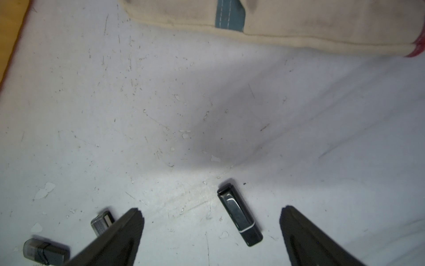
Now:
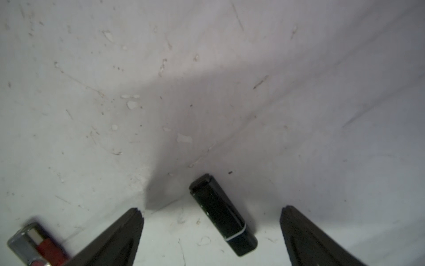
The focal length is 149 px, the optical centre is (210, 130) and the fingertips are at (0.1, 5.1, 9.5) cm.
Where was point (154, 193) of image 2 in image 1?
[192, 195]
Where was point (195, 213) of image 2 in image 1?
[219, 212]
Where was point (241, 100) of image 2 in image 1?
[252, 137]
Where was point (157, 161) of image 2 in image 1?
[196, 172]
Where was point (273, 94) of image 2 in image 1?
[272, 134]
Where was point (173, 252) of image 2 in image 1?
[200, 242]
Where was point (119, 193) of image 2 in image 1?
[169, 193]
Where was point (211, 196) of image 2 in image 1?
[231, 199]
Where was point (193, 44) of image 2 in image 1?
[225, 104]
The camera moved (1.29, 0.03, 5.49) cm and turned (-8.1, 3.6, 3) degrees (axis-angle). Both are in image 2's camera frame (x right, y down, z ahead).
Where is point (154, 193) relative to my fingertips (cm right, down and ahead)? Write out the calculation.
Same point in image 1: (192, 195)
Lens distortion: small
Corrected for the turn = (192, 195) rotated by (8.1, -3.6, -3) degrees = (186, 173)
Disparity in x = 186 − 154 = 32 px
Pixels from centre = 186 − 210 = -24 px
Depth = (focal length × move right − pixels from centre × move ahead) / disparity = (149 × 1.29 − (-24) × 5.49) / 32 = (192.21 − (-131.76)) / 32 = 323.97 / 32 = 10.1 cm
Right of the camera ≈ -3.7 cm
Down from the camera ≈ 4.0 cm
Offset = (right, down, depth) − fingertips = (-3.7, 4.0, 10.1) − (0.1, 5.1, 9.5) = (-3.8, -1.1, 0.6) cm
Between the fingers? maybe
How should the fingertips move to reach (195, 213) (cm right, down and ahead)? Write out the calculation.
Same point in image 1: (219, 212)
Lens distortion: small, but non-square pixels can throw off triangulation
Depth by eye ≈ 10.3 cm
Right of the camera ≈ -1.0 cm
Down from the camera ≈ 5.3 cm
Offset = (right, down, depth) − fingertips = (-1.0, 5.3, 10.3) − (0.1, 5.1, 9.5) = (-1.1, 0.2, 0.8) cm
Between the fingers? maybe
